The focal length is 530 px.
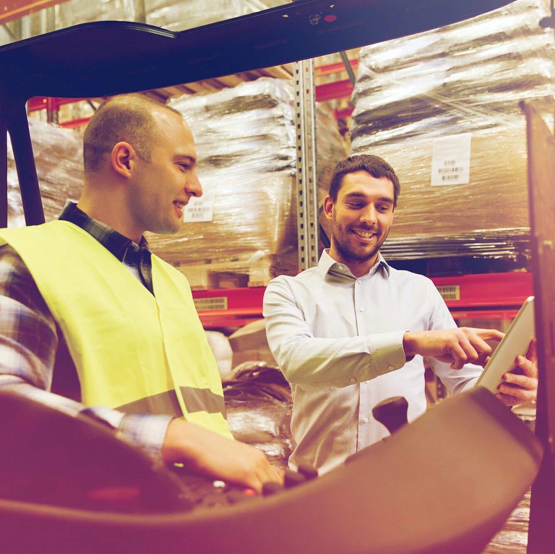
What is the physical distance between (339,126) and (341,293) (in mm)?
2035

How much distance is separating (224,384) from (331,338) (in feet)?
2.66

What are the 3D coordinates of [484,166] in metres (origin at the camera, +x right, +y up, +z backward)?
(0.81, 0.43, -2.08)

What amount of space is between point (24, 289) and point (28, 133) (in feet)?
1.93

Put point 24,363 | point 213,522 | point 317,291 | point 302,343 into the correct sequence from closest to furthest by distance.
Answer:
point 213,522 < point 24,363 < point 302,343 < point 317,291

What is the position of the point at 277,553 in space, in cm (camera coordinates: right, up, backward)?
(0, -22, -42)

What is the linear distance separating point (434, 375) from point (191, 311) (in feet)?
5.11

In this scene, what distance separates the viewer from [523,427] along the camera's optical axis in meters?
0.57

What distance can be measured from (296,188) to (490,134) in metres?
0.85

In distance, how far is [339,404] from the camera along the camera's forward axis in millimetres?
1792

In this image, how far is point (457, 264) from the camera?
2201 millimetres

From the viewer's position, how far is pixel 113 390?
82 centimetres

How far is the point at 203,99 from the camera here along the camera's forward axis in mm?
2562

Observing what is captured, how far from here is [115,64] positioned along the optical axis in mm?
1017

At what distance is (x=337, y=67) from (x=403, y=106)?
1026mm

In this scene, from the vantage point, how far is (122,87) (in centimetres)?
110

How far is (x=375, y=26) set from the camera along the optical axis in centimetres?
87

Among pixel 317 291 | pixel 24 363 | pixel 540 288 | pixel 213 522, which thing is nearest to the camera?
pixel 213 522

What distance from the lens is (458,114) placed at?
85.0 inches

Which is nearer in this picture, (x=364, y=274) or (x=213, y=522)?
(x=213, y=522)

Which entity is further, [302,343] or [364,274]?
[364,274]

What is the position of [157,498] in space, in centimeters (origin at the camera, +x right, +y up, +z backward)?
(-10, -18, -43)

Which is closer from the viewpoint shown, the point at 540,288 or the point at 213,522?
the point at 213,522
